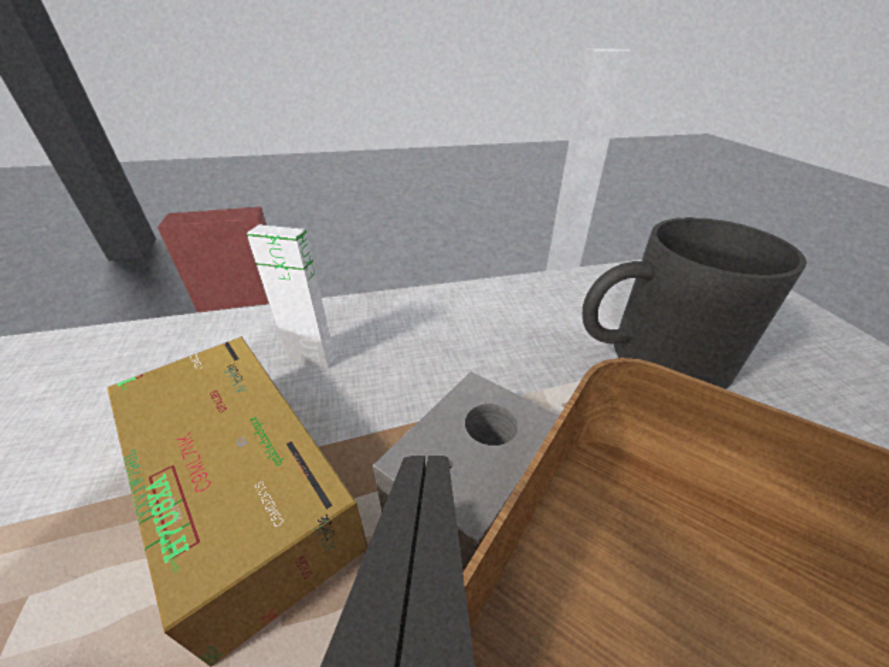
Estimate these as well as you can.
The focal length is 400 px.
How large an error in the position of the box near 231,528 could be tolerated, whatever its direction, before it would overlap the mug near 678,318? Roughly 17.3 cm.
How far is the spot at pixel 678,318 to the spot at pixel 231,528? Roughly 24.2 cm.
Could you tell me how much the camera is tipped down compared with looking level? Roughly 38°.
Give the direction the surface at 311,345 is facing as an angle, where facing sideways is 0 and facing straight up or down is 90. Roughly 0°.
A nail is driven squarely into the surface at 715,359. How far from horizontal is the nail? Roughly 0°.
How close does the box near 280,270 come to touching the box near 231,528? Roughly 2.4 cm.
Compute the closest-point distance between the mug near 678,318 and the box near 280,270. Roughly 16.4 cm.
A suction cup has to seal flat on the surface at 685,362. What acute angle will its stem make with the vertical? Roughly 90°.
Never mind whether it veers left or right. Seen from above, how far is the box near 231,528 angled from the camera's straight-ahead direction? Roughly 39°.
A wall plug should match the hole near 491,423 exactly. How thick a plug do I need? Roughly 2.5 cm.
